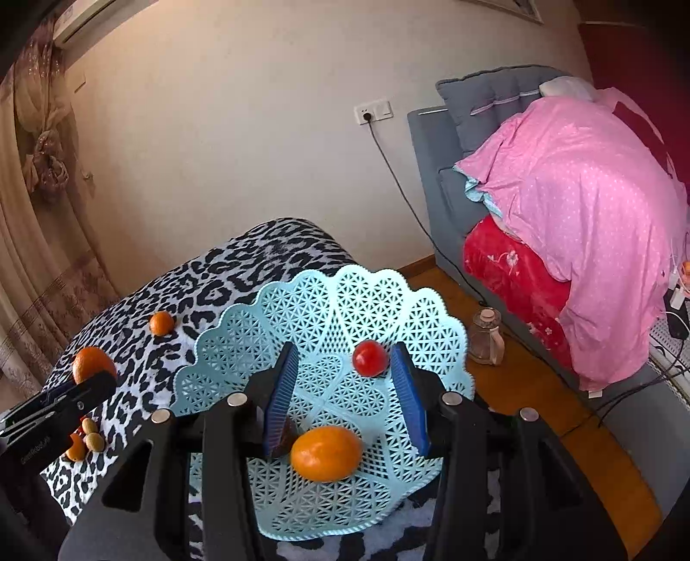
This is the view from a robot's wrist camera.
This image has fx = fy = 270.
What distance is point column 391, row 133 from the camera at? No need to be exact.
1101 millimeters
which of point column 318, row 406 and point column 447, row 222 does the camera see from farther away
point column 447, row 222
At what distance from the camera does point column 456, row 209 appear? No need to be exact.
1091 millimeters
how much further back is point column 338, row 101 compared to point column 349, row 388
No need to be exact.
784 millimeters
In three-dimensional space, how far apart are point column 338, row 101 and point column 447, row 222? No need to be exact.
763 millimeters
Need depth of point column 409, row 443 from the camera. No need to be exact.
138 millimeters
